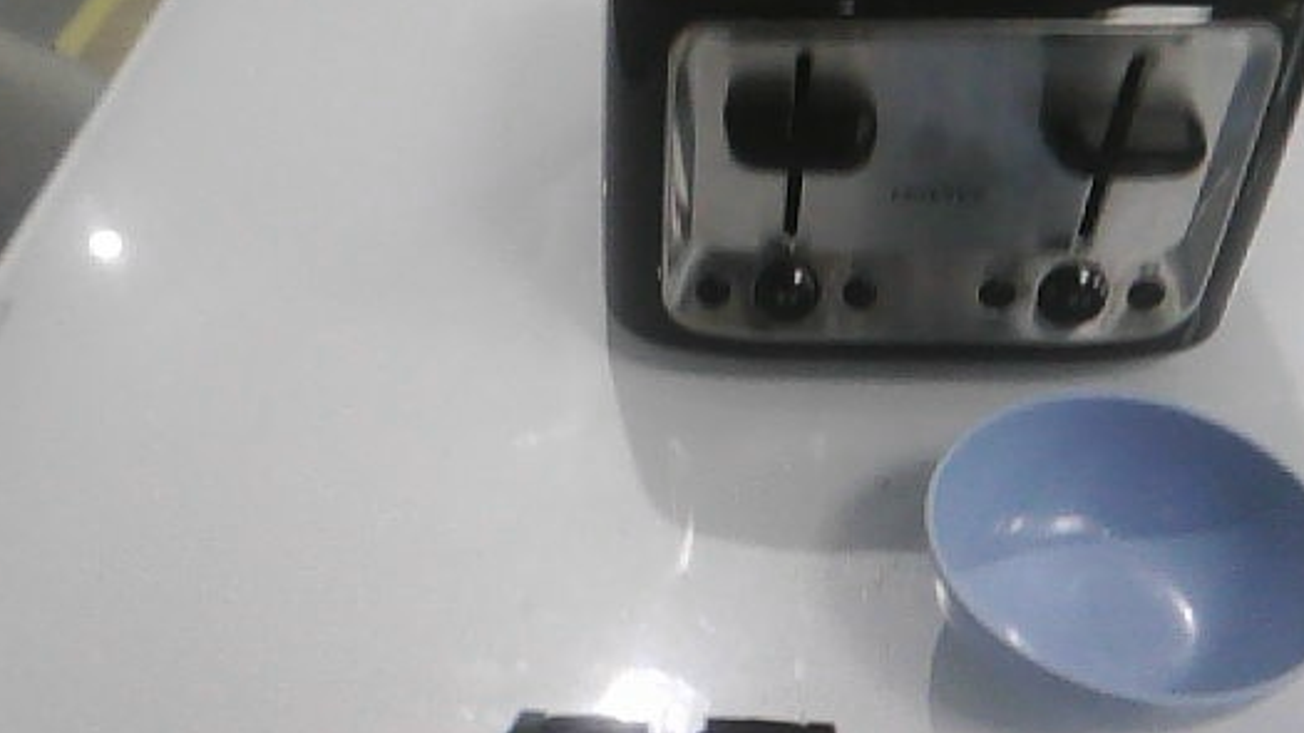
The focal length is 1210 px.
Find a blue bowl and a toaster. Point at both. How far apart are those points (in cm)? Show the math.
Blue bowl: pixel (1113, 535), depth: about 46.6 cm
Toaster: pixel (1009, 172), depth: about 46.2 cm
Difference in the image plane: about 14.3 cm
Depth difference = 46.6 - 46.2 = 0.4 cm
Straight-line distance = sqrt(difference in the image plane^2 + depth difference^2) = sqrt(14.3^2 + 0.4^2) = 14.3 cm
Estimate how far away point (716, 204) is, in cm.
47.3
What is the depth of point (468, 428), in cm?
51.9
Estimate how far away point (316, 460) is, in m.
0.508
